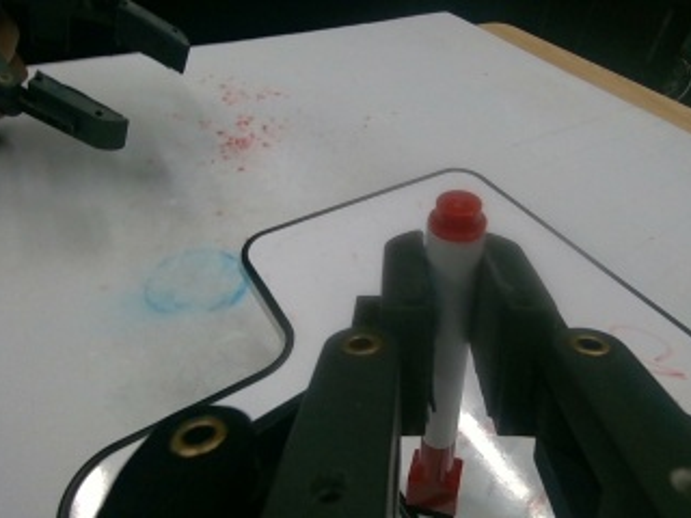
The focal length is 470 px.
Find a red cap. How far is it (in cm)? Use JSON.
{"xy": [454, 216], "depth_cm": 8.8}
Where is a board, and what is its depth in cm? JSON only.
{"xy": [331, 260], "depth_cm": 24.2}
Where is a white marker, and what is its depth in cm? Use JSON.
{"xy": [450, 324], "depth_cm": 9.5}
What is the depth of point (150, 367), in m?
0.191
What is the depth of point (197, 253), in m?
0.242
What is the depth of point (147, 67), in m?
0.390
